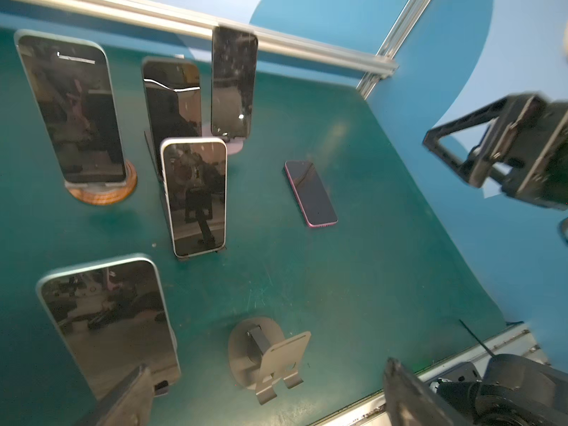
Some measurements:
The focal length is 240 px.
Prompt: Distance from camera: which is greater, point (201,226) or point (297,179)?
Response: point (297,179)

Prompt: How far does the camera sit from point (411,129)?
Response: about 695 millimetres

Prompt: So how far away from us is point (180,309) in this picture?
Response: about 293 millimetres

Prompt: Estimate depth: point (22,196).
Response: about 290 millimetres

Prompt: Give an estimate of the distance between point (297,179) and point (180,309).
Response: about 314 millimetres

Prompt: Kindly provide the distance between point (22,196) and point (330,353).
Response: about 466 millimetres

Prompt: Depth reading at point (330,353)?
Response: about 339 millimetres

